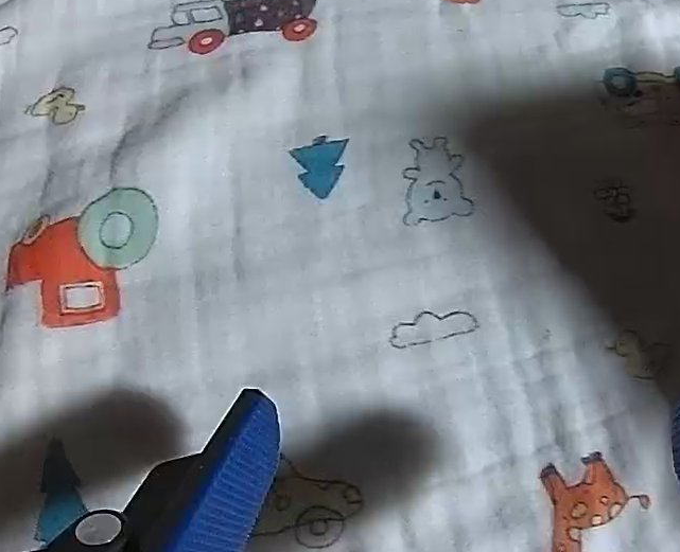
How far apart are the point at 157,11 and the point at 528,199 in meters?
0.133

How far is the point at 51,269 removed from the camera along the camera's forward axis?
0.160m

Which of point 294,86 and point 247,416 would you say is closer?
point 247,416

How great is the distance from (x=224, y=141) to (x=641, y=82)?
0.139 m

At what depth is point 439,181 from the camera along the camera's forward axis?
0.585ft

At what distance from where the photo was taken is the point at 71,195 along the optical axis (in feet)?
0.553

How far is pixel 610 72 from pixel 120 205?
16.1cm

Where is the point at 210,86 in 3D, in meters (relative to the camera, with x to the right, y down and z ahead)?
(-0.040, -0.055, 0.186)

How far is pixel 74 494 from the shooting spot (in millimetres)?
140

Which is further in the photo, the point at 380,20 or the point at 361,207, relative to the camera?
the point at 380,20

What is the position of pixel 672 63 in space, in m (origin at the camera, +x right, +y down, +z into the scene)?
(0.118, -0.077, 0.204)

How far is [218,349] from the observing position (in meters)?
0.156

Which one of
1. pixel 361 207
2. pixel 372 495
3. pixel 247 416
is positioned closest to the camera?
pixel 247 416

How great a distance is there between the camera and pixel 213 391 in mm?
152

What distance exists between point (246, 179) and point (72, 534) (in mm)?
112

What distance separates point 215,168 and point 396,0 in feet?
0.285

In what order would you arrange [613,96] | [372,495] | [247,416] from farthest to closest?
[613,96]
[372,495]
[247,416]

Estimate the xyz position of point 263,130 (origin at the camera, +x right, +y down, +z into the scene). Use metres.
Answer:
(-0.022, -0.040, 0.181)

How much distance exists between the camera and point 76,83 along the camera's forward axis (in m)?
0.184

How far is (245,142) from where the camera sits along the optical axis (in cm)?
17.9

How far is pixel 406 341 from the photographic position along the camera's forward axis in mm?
160

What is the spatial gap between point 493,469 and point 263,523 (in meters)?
0.055

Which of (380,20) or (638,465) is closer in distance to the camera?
(638,465)
